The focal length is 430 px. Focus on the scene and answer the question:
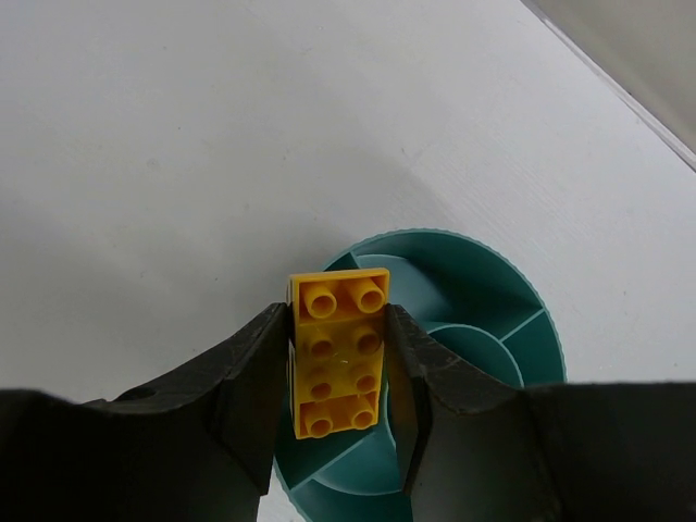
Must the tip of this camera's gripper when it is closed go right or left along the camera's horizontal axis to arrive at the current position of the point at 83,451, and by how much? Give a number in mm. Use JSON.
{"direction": "left", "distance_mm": 21}

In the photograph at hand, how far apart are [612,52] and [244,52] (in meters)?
0.322

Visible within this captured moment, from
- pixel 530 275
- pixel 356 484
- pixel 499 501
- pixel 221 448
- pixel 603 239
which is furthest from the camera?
pixel 603 239

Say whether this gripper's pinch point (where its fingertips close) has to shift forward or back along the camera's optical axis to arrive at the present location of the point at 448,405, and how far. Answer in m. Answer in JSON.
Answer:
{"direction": "back", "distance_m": 0.087}

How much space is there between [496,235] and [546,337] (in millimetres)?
120

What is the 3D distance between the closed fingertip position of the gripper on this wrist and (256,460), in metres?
0.060

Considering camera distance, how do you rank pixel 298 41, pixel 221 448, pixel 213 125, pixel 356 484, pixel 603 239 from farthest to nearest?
pixel 603 239, pixel 298 41, pixel 213 125, pixel 356 484, pixel 221 448

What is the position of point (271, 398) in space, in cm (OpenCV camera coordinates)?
(-2.2, 3.6, 11.8)

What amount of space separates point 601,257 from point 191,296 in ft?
1.025

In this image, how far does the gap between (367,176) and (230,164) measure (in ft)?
0.301

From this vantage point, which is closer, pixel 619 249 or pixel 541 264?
pixel 541 264

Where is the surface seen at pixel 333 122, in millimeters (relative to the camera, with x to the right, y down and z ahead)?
(-12, -100, 293)

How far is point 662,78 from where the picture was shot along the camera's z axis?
37.2 cm

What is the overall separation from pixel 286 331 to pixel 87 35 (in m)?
0.242

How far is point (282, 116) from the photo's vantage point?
0.931 ft

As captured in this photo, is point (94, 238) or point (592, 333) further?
point (592, 333)

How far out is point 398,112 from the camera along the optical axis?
0.307m

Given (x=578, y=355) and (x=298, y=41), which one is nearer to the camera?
(x=298, y=41)

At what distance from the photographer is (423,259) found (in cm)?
25.8

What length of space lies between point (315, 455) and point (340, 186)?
0.570ft

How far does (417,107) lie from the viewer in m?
0.312

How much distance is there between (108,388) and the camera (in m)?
0.240

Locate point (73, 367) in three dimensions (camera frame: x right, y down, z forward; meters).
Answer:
(-0.156, 0.056, 0.236)

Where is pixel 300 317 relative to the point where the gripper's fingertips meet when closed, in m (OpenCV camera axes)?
(-0.010, 0.000, -0.011)

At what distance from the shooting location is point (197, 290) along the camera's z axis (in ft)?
0.846

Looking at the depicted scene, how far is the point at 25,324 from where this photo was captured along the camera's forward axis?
0.232 m

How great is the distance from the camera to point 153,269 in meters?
0.253
